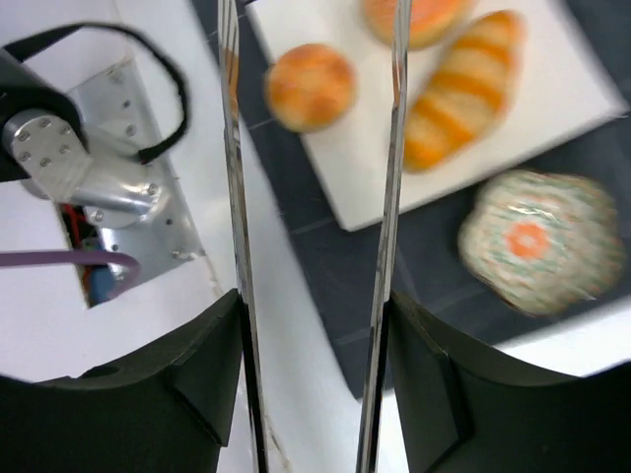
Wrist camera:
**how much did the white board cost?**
i can't tell its price from a photo.

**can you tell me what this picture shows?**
a gripper with two thin metal fingers is held over a table with some blurry bread-like items on a white board, a pale round item on a dark mat, and part of a robot off to the left.

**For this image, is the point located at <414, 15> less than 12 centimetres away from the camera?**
no

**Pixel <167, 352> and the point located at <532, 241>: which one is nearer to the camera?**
That would be pixel <167, 352>.

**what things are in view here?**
gripper fingers, bread-like items, a white board, a dark mat, a pale round item, metal robot parts, a purple cable

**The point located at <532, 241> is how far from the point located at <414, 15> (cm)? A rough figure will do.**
The distance is about 19 centimetres.

